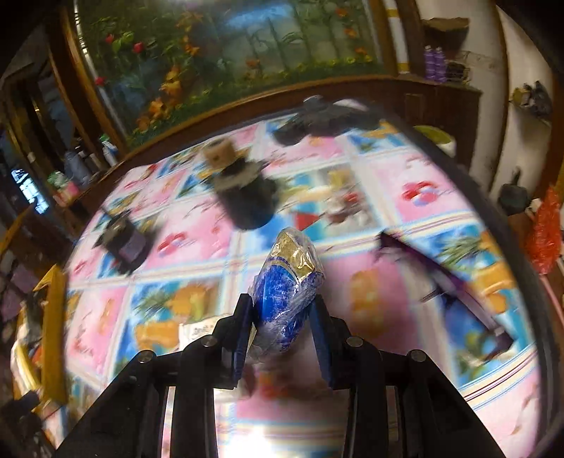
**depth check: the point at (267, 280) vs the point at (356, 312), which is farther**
point at (356, 312)

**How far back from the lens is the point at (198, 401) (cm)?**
4.7

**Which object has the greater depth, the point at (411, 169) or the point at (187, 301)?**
point at (411, 169)

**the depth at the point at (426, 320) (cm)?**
12.0

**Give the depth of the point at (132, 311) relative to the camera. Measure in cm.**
20.1

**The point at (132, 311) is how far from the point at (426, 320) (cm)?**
28.8

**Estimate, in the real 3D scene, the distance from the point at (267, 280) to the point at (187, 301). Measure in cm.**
11.9

